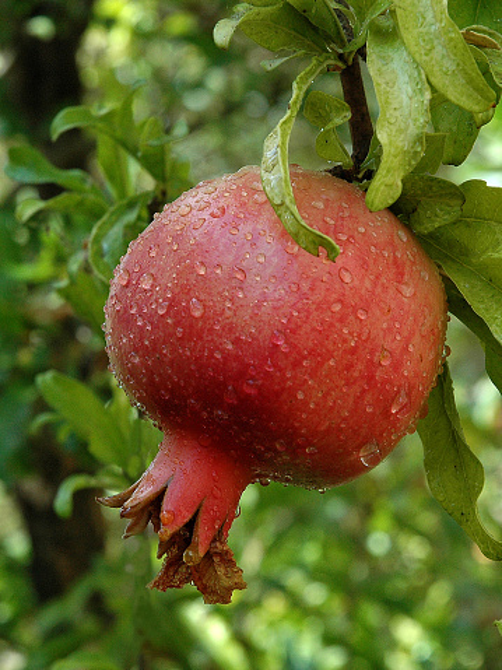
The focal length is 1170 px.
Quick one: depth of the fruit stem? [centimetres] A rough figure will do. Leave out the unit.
31
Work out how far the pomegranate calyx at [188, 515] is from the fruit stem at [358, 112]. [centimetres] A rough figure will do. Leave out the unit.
12
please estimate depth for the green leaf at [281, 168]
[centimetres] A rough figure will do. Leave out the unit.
26
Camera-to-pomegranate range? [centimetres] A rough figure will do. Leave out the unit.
27
